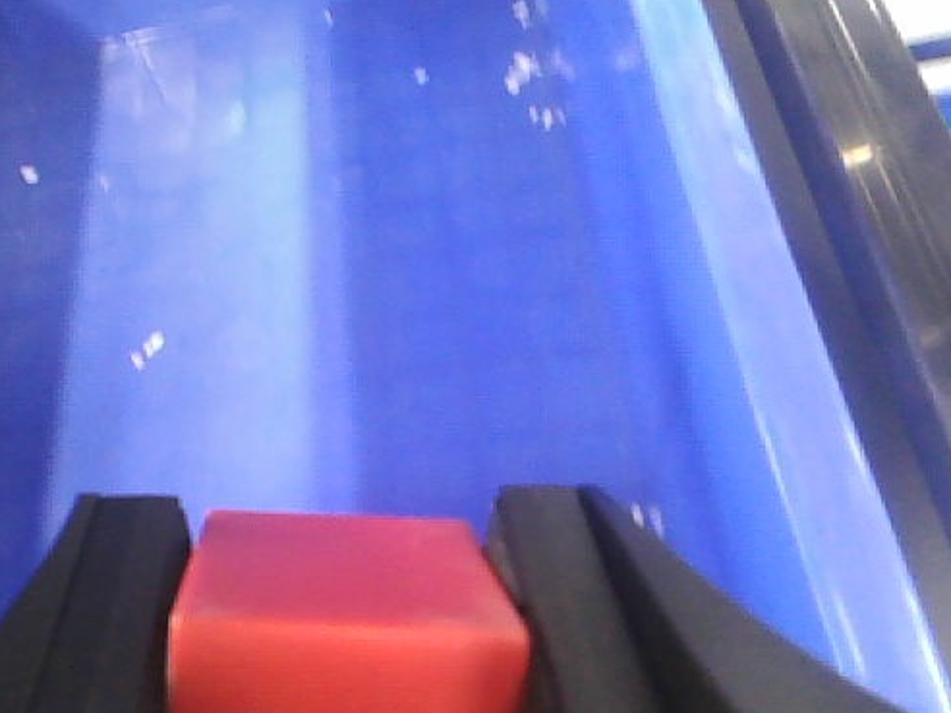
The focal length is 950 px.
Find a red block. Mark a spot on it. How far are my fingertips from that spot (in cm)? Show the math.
Where the fingertips would meet: at (336, 532), depth ~ 12.0 cm
Red block: at (350, 648), depth ~ 8.4 cm
Ahead = object depth - fingertip depth = 8.4 - 12.0 = -3.6 cm
Right of the fingertips ~ 0.1 cm
Down from the fingertips ~ 0.1 cm
Total distance = sqrt(ahead**2 + right**2 + down**2) = sqrt((-3.6)**2 + 0.1**2 + 0.1**2) = 3.6 cm
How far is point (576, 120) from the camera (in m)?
0.461
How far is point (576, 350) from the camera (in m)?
0.399
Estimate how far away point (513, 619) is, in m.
0.087
